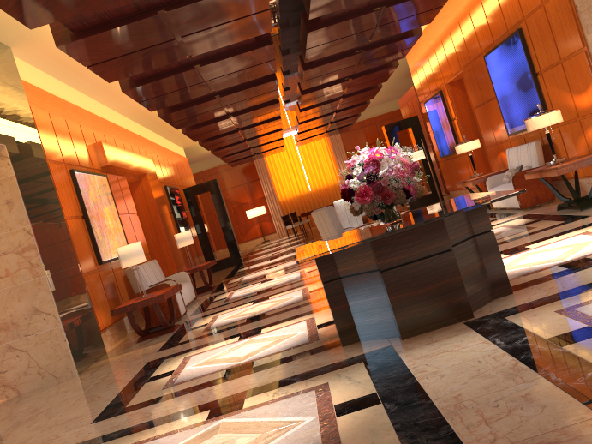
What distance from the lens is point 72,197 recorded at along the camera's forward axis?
10.7m

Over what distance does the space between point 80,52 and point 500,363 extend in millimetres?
5637

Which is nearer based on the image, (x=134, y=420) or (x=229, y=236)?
(x=134, y=420)

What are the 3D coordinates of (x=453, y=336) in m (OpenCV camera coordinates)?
(1.01, 0.73, 4.88)

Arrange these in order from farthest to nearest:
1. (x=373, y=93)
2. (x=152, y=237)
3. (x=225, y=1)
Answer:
(x=373, y=93)
(x=152, y=237)
(x=225, y=1)

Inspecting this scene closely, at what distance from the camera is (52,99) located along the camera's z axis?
1135cm

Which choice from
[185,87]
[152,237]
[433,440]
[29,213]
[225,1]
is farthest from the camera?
[152,237]

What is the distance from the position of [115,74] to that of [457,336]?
5941 mm

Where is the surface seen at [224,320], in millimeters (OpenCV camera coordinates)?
(-904, 1230, 9535)

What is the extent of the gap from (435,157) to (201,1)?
658 inches

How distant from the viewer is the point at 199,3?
7.40 metres

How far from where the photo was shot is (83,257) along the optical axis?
10354 millimetres

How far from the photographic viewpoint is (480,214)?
5608mm

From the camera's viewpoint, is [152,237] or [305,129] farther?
[305,129]

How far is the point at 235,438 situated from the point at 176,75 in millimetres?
7054

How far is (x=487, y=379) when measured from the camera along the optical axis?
3.76 m

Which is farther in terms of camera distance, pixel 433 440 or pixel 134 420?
pixel 134 420

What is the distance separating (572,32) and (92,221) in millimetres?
7068

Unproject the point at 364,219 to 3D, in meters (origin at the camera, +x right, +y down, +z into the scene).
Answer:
(1.15, -0.05, 12.73)

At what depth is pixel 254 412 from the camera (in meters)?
4.52

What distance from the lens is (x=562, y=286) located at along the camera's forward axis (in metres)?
5.34

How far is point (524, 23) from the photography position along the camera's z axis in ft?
35.8

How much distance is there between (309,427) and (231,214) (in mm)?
29133
